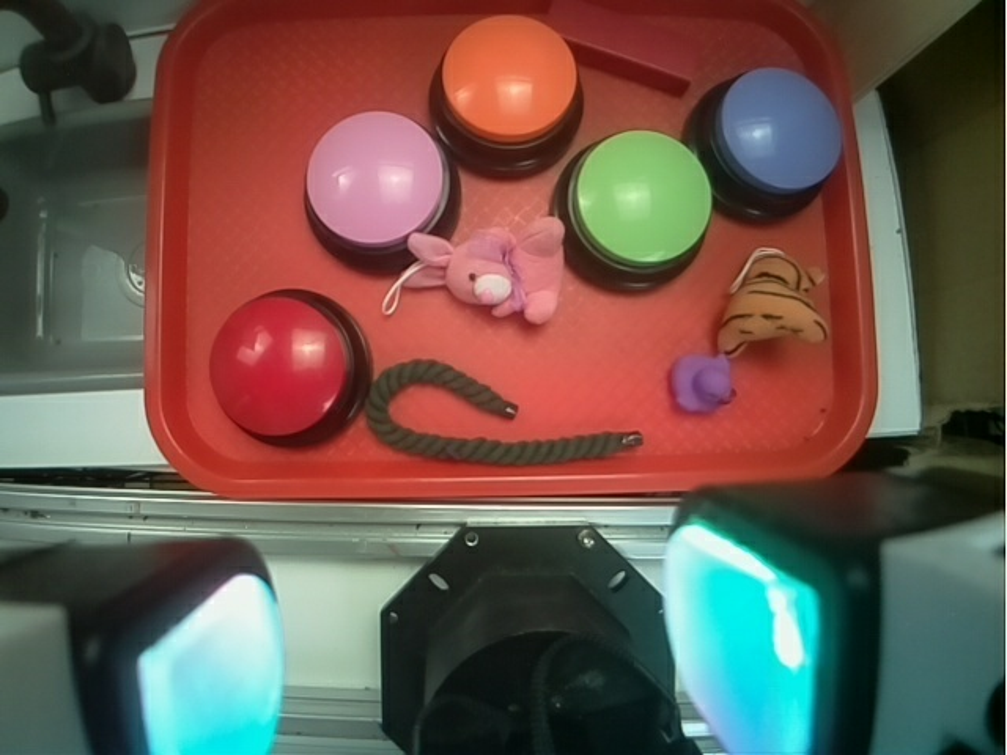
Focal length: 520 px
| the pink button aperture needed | 3 inches |
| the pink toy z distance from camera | 10 inches |
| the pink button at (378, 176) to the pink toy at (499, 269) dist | 3 inches |
